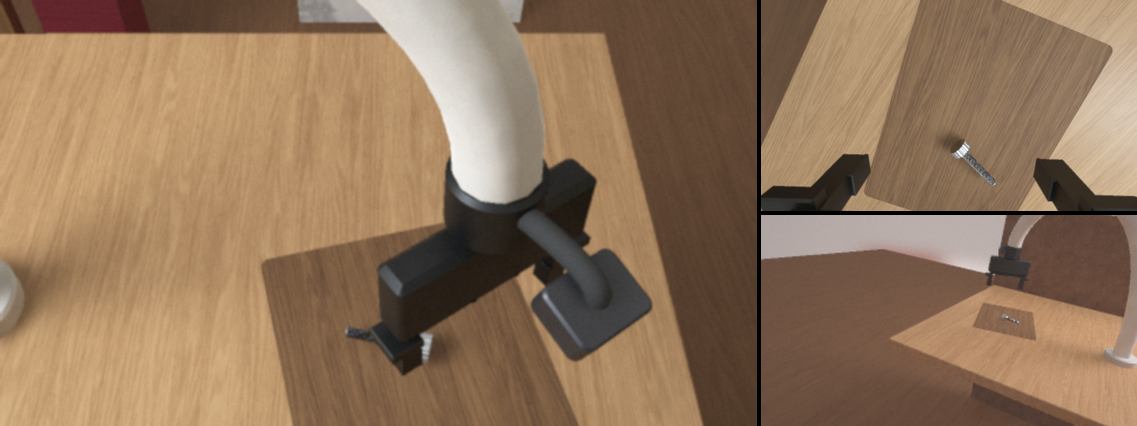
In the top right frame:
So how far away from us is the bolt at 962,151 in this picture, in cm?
22.3
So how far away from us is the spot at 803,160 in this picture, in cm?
26.2
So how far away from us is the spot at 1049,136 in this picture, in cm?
23.8
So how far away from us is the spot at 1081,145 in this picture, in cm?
24.1
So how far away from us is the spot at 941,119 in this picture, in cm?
23.7
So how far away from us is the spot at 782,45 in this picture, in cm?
99.2
